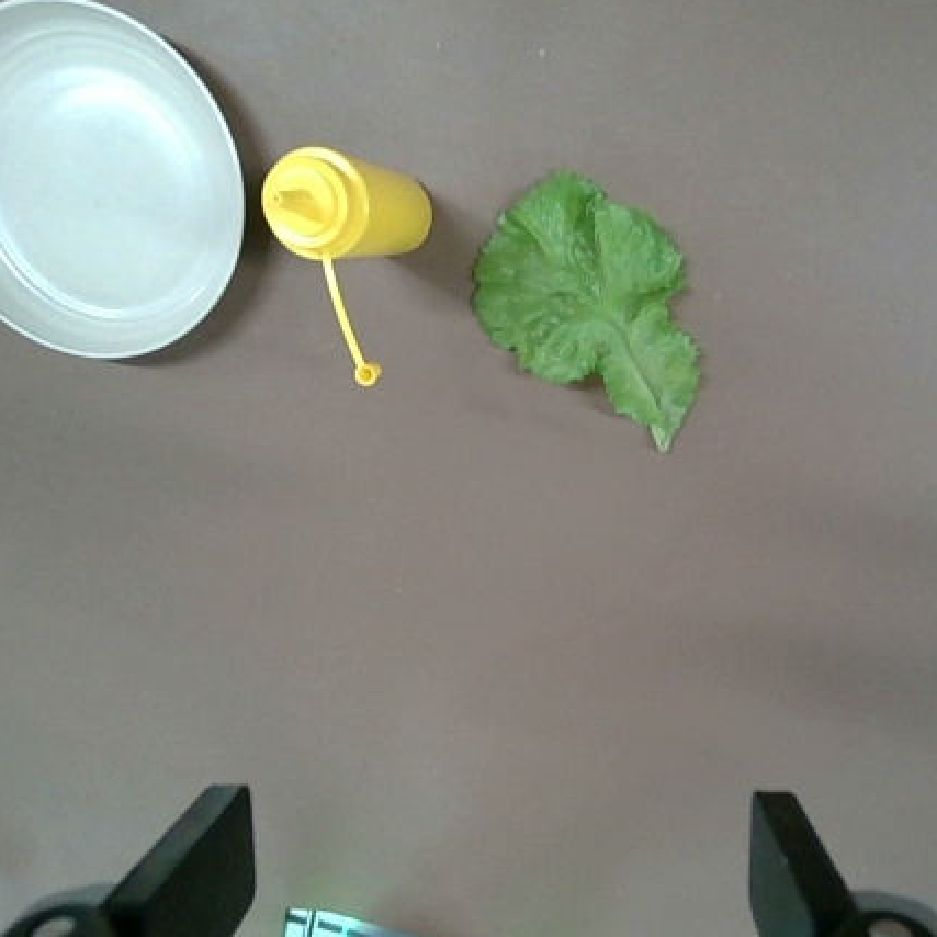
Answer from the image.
lateral move to align with the lettuce - right: 0.02 meters
the lettuce ahead of fingertips along the gripper's axis - 0.35 meters
the lettuce up/down from approach axis (gripper frame) - up: 0.15 meters
